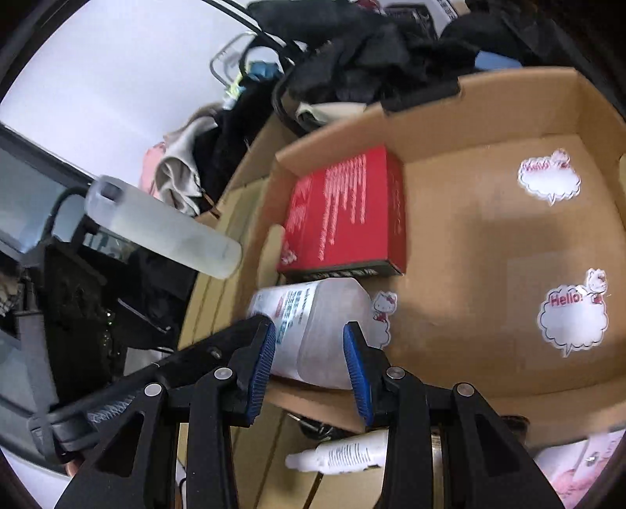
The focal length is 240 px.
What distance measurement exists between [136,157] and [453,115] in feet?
5.385

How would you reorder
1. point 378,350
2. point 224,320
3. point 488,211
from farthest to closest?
1. point 224,320
2. point 488,211
3. point 378,350

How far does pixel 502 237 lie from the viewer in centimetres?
12.5

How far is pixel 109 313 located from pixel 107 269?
16.6 centimetres

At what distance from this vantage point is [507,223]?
0.125 meters

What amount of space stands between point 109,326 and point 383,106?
1.023 meters

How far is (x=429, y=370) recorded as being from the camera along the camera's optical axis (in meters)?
0.132

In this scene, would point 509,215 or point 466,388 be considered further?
point 509,215

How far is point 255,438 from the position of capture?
0.200 m

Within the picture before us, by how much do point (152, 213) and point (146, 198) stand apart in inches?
0.81

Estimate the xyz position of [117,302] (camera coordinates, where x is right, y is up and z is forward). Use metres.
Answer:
(-0.711, -0.139, 0.670)

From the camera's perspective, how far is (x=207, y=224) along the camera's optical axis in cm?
50.1

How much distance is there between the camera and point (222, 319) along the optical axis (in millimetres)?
310

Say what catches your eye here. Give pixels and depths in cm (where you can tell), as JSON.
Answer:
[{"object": "white tube", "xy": [344, 453], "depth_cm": 12.0}, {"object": "tall white flask", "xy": [164, 226], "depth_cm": 24.9}, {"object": "pink wallet", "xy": [578, 466]}, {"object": "red box", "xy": [344, 212], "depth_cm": 18.1}, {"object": "translucent white bottle", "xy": [325, 313], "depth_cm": 10.8}, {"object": "open cardboard box", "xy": [509, 101]}]

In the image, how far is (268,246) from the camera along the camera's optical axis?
0.216 meters

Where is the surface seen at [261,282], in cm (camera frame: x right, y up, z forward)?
(-4.2, -1.5, 20.7)

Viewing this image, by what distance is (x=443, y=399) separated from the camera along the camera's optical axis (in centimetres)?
6.3
